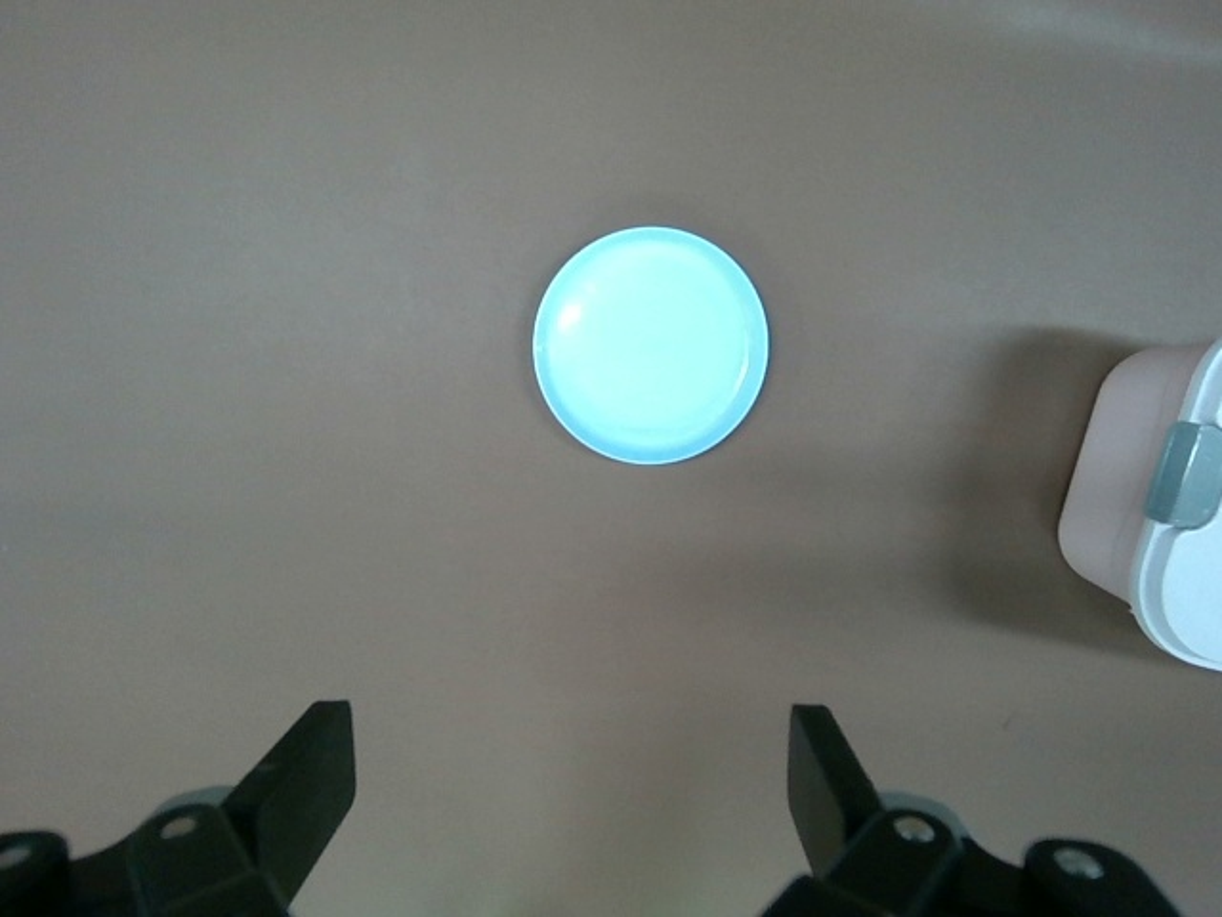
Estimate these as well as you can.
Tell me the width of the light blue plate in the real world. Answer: 18.6 centimeters
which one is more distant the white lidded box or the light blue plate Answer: The light blue plate
